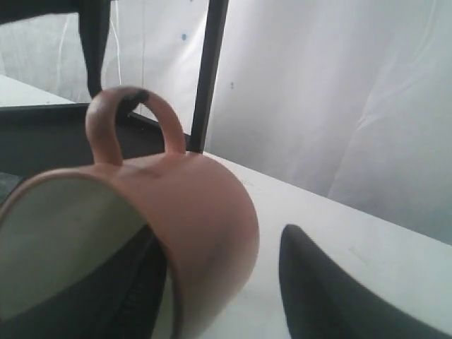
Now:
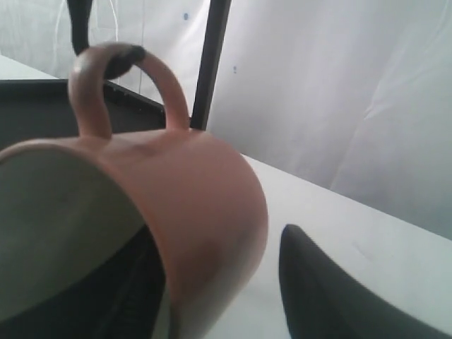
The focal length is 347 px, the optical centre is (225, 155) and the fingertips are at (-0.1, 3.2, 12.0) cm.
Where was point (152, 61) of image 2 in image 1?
[154, 100]
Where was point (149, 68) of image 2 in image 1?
[152, 106]
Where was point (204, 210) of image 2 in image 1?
[200, 221]
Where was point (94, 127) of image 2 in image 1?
[108, 156]
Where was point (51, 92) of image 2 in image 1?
[61, 116]
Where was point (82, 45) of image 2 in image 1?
[96, 89]
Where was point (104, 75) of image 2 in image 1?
[115, 115]
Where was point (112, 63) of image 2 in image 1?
[122, 103]
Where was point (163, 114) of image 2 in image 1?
[162, 138]
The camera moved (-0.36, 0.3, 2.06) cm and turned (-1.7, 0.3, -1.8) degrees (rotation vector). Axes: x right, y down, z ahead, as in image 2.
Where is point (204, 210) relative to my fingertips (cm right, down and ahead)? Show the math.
Same point in image 1: (200, 221)
Lens distortion: small
Without the rotation = (200, 221) rotated by (1.7, -0.3, 1.8) degrees = (196, 210)
Disparity in x = 196 − 204 = -8 px, too small to triangulate
Estimated depth ≈ 11.0 cm
Right of the camera = (x − centre x) × depth / focal length = (204 − 225) × 11.0 / 347 = -0.7 cm
Down from the camera = (y − centre y) × depth / focal length = (210 − 155) × 11.0 / 347 = 1.7 cm
From the fingertips = (right, down, depth) − fingertips = (-0.7, 1.7, 11.0) − (-0.1, 3.2, 12.0) = (-0.6, -1.5, -1.0) cm
Between the fingers? maybe
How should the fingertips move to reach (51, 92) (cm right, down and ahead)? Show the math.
Same point in image 1: (61, 116)
Lens distortion: small
Without the rotation = (61, 116) rotated by (1.7, -0.3, 1.8) degrees = (60, 100)
Disparity in x = 60 − 51 = 9 px, too small to triangulate
Estimated depth ≈ 27.6 cm
Right of the camera = (x − centre x) × depth / focal length = (51 − 225) × 27.6 / 347 = -13.8 cm
Down from the camera = (y − centre y) × depth / focal length = (92 − 155) × 27.6 / 347 = -5.0 cm
From the fingertips = (right, down, depth) − fingertips = (-13.8, -5.0, 27.6) − (-0.1, 3.2, 12.0) = (-13.7, -8.2, 15.6) cm
Between the fingers? no
